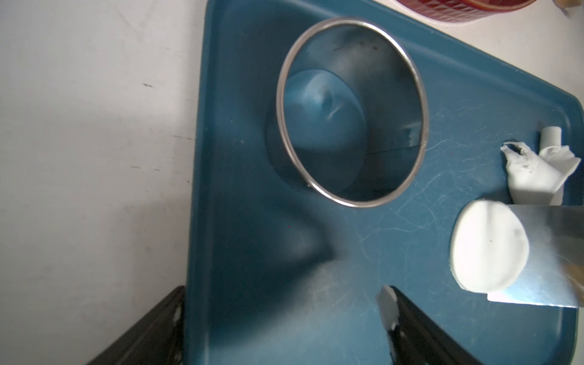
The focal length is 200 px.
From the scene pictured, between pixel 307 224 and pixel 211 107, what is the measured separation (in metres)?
0.07

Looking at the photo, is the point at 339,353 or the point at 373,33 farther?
the point at 339,353

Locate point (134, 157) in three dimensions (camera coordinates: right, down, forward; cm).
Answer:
(-6.8, -0.8, 9.0)

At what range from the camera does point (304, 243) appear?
114mm

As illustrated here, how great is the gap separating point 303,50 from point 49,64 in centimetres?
10.0

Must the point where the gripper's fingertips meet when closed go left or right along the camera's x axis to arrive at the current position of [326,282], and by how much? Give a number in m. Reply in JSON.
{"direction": "right", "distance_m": 0.022}

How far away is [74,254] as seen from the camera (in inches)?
3.30

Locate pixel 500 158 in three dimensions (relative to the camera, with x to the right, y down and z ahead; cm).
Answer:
(18.7, -1.6, 18.0)

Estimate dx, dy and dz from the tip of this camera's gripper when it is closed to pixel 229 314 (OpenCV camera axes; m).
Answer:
(-0.029, 0.011, 0.004)

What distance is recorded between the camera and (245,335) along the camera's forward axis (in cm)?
10.3

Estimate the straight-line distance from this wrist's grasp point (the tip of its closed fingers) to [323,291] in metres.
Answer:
0.03

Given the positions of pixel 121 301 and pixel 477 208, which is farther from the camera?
pixel 477 208

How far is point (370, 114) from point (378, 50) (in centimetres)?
3.3

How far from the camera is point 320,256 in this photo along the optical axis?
0.12 metres

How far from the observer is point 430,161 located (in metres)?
0.15

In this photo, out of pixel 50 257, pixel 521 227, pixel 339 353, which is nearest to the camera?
pixel 50 257

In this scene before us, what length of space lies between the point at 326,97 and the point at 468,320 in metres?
0.20

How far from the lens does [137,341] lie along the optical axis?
0.06m

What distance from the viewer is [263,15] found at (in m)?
0.10

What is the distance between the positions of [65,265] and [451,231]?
0.747ft

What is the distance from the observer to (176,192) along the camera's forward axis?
3.79 inches

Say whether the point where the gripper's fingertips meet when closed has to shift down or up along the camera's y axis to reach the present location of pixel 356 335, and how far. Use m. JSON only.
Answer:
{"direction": "down", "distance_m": 0.040}

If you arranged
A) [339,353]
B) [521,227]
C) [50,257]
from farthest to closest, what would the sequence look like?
[521,227]
[339,353]
[50,257]

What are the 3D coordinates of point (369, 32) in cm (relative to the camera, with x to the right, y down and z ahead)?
(3.3, -5.6, 8.4)

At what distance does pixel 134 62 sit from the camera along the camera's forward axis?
0.09m

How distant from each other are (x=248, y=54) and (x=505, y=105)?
229 mm
